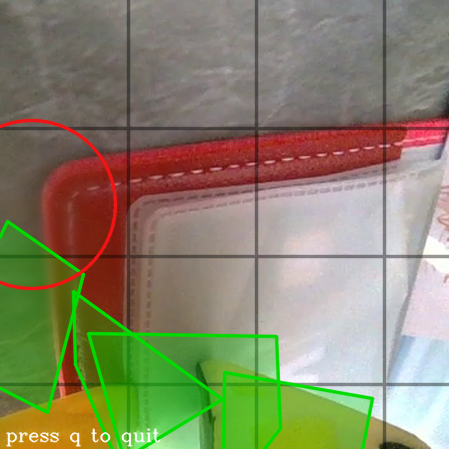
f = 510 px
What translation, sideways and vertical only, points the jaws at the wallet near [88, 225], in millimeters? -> 11 millimeters to the left and 37 millimeters up
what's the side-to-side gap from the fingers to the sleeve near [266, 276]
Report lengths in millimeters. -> 17 millimeters to the right
